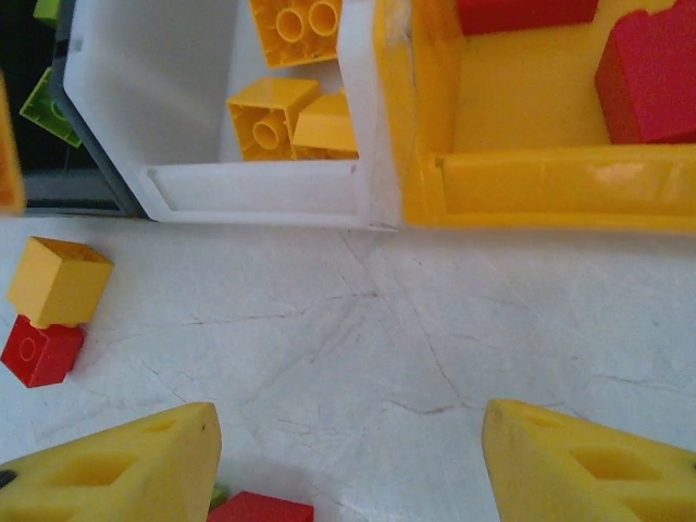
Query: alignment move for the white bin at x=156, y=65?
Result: Left by 8.5cm; up by 6.8cm.
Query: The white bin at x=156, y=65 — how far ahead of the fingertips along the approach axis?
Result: 13.9cm.
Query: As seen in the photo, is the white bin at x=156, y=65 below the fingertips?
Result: No.
